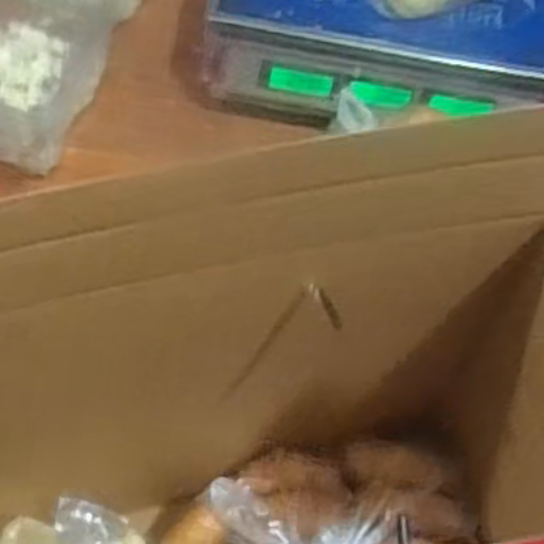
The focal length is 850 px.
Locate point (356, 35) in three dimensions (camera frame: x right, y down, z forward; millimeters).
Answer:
(74, -213, 822)

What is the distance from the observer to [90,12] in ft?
2.699

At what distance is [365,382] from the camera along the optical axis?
45.2 cm

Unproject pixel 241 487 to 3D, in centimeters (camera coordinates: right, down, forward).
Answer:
(-1.8, 12.2, 47.5)

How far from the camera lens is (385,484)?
1.500 feet

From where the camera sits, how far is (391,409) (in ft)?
1.640

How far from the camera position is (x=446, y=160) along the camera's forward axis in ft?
1.039

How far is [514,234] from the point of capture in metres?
0.361

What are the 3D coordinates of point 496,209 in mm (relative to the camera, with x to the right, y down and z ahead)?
(86, -23, 346)

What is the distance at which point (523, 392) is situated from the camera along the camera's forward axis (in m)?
0.403

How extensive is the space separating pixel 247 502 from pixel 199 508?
2.9 cm

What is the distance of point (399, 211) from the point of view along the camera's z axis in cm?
34.0

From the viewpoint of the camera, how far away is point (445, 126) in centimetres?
30.7

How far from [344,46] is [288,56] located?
2.02 inches
